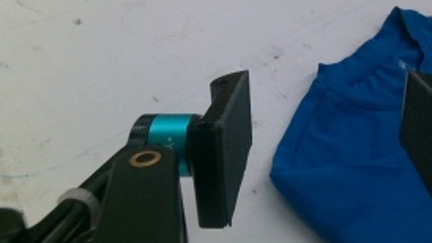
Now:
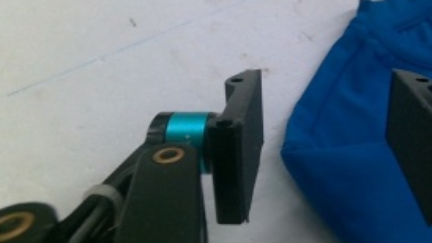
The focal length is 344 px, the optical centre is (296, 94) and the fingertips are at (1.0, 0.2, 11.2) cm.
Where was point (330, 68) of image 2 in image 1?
[301, 116]
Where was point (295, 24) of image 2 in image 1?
[273, 87]
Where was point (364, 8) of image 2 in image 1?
[322, 71]
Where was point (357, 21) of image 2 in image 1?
[317, 80]
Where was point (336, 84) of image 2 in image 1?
[307, 127]
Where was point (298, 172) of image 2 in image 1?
[286, 190]
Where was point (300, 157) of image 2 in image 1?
[286, 177]
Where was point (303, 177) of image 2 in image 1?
[291, 193]
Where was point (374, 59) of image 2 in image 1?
[333, 106]
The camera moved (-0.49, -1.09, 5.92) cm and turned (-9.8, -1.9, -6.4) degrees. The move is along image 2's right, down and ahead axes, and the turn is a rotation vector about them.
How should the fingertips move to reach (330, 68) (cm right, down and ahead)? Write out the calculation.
In image 1: (301, 116)
Lens distortion: small
Without the rotation = (301, 116) rotated by (9.8, 1.9, 6.4) degrees = (313, 58)
Parallax in x = 313 - 330 = -17 px
Pixels from centre = 313 - 296 = 17 px
Depth = (focal length * move right - pixels from centre * move ahead) / parallax = (344 * (-0.49) - 17 * 5.92) / (-17) = (-168.56 - 100.64) / (-17) = -269.2 / (-17) = 15.8 cm
Right of the camera = (x - centre x) * depth / focal length = (330 - 296) * 15.8 / 344 = 1.6 cm
Down from the camera = (y - centre y) * depth / focal length = (68 - 94) * 15.8 / 344 = -1.2 cm
From the fingertips = (right, down, depth) - fingertips = (1.6, -1.2, 15.8) - (1.0, 0.2, 11.2) = (0.6, -1.4, 4.6) cm
Is that point where the fingertips would close? no
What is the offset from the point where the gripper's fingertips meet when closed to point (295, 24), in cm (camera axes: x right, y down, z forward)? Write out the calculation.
In image 1: (273, 87)
Lens distortion: small
Without the rotation = (273, 87) rotated by (9.8, 1.9, 6.4) degrees = (288, 26)
Parallax in x = 288 - 295 = -7 px, too small to triangulate
Depth ~ 18.1 cm
Right of the camera = (x - centre x) * depth / focal length = (295 - 296) * 18.1 / 344 = -0.1 cm
Down from the camera = (y - centre y) * depth / focal length = (24 - 94) * 18.1 / 344 = -3.7 cm
From the fingertips = (right, down, depth) - fingertips = (-0.1, -3.7, 18.1) - (1.0, 0.2, 11.2) = (-1.1, -3.9, 6.9) cm
Is that point where the fingertips would close? no
